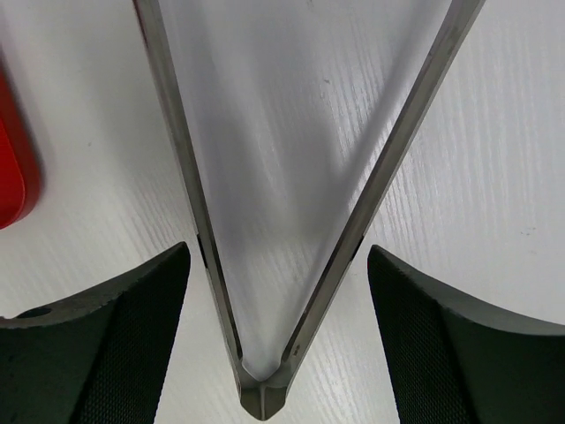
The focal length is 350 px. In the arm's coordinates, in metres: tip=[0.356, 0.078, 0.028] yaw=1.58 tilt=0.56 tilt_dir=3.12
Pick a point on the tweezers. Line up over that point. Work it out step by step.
Tweezers: pixel (261, 397)
Where the gripper would land: (277, 238)
Error right in the picture ≈ -0.010 m
Error up in the picture ≈ -0.100 m
Picture right, in the arm's axes = (cos(yaw), sin(yaw)) = (cos(1.58), sin(1.58)) = (-0.009, 1.000)
Picture up, in the arm's axes = (-sin(yaw), cos(yaw)) = (-1.000, -0.009)
Move = error right × picture right + error up × picture up = -0.010 × (-0.009, 1.000) + (-0.100) × (-1.000, -0.009) = (0.100, -0.009) m
New position = tip + move = (0.356, 0.078) + (0.100, -0.009) = (0.456, 0.069) m
Length of the move = √(0.100² + (-0.009)²) = 0.100 m
Lined up already (within 0.02 m)? 0.100 ≥ 0.02, so no
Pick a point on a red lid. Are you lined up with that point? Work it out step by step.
Red lid: pixel (20, 181)
Where the gripper would land: (277, 238)
Error right in the picture ≈ -0.111 m
Error up in the picture ≈ 0.030 m
Picture right, in the arm's axes = (cos(yaw), sin(yaw)) = (cos(1.58), sin(1.58)) = (-0.009, 1.000)
Picture up, in the arm's axes = (-sin(yaw), cos(yaw)) = (-1.000, -0.009)
Move = error right × picture right + error up × picture up = -0.111 × (-0.009, 1.000) + 0.030 × (-1.000, -0.009) = (-0.029, -0.111) m
New position = tip + move = (0.356, 0.078) + (-0.029, -0.111) = (0.327, -0.033) m
Length of the move = √((-0.029)² + (-0.111)²) = 0.115 m
Lined up (within 0.02 m)? 0.115 ≥ 0.02, so no
